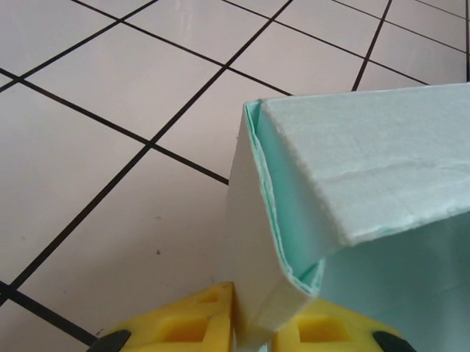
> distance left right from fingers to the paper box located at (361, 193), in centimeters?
1.8 centimeters to the right
